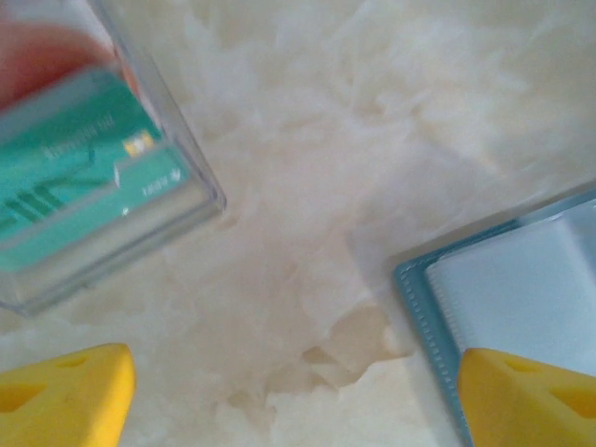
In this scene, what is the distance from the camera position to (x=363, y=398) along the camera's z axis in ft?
0.505

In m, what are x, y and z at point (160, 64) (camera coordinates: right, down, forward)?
(-0.070, -0.082, 0.192)

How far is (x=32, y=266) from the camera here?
0.163 metres

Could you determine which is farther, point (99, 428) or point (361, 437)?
point (361, 437)

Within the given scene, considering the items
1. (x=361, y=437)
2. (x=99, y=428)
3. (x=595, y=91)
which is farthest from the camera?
(x=595, y=91)

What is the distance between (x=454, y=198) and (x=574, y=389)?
0.110m

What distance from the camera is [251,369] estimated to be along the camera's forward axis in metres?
0.158

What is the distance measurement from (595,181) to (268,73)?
0.522 ft

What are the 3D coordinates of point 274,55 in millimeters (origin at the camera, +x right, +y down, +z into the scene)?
(-12, -85, 190)

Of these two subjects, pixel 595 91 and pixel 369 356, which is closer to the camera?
pixel 369 356

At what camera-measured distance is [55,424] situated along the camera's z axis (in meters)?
0.065

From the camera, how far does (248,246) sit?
0.170 metres

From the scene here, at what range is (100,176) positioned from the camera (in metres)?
0.147

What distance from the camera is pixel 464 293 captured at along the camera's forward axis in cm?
15.1

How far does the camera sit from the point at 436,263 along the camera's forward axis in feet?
0.511

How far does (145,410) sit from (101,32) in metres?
0.149

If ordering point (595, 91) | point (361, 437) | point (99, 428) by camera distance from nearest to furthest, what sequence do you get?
point (99, 428), point (361, 437), point (595, 91)

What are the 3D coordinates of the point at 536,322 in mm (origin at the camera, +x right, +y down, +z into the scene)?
(94, 39, 148)

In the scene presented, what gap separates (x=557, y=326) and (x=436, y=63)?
0.129m

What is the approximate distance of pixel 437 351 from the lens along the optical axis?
0.492 feet

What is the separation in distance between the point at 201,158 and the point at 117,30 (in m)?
0.092

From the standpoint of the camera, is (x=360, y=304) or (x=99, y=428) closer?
(x=99, y=428)

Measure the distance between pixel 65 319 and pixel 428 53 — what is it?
0.698 feet
